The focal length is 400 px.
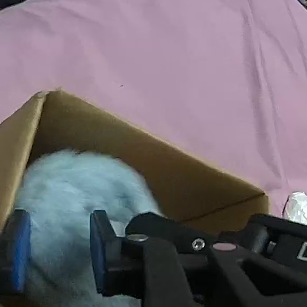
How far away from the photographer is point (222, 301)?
85mm

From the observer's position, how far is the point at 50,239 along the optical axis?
0.146m

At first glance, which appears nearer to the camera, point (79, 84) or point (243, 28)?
point (79, 84)

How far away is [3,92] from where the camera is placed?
261mm

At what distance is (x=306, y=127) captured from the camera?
0.476 metres

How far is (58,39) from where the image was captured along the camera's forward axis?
310 millimetres

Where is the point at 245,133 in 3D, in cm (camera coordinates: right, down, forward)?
(9.5, -1.9, 40.4)

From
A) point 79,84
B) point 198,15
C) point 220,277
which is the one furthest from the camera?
point 198,15

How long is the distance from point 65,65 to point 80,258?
19.5 centimetres

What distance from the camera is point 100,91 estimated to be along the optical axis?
31.8 centimetres

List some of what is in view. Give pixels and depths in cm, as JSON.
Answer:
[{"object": "pink bedsheet", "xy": [173, 46], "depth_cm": 39.2}, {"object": "open cardboard box", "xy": [8, 153], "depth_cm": 16.0}, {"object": "fluffy light-blue plush toy", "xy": [82, 190], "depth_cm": 15.5}]

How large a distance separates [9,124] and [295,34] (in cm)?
48.2

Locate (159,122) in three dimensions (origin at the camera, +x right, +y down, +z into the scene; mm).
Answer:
(5, -26, 345)

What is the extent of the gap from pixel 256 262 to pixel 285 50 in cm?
47.4

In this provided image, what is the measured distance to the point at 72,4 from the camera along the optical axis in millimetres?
334

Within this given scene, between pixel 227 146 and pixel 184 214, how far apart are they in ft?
0.418

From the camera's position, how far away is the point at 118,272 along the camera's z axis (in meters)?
0.104
